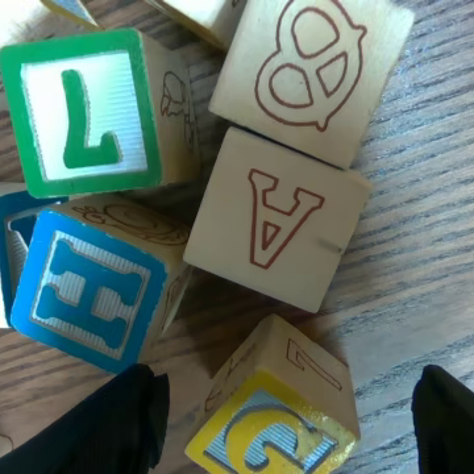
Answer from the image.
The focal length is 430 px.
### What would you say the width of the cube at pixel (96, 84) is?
0.038 metres

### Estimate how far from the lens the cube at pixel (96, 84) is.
0.081 metres

